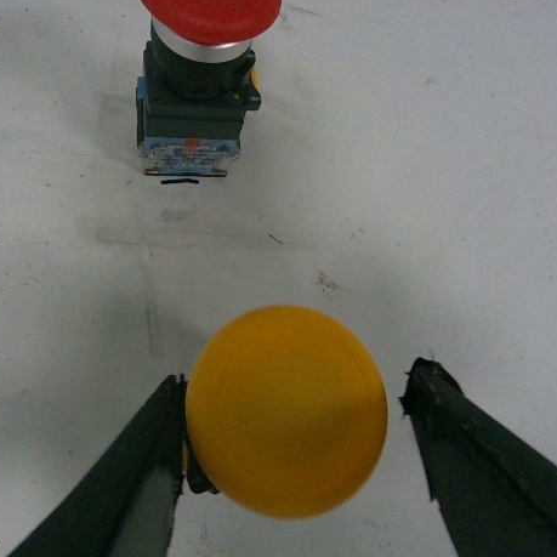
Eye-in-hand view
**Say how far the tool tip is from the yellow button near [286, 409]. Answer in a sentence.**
Measured from the fingertips, the yellow button near [286, 409] is 1.5 cm away.

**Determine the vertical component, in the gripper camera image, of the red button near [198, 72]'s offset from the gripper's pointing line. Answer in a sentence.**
To bring the jaws onto the red button near [198, 72] vertically in the wrist view, the gripper should travel 5.0 cm up.

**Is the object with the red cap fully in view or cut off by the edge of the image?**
Cut off by the top edge.

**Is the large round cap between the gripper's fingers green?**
No, it is yellow-orange.

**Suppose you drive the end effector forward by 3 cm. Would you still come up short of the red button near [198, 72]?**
Yes

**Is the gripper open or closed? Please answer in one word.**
Open

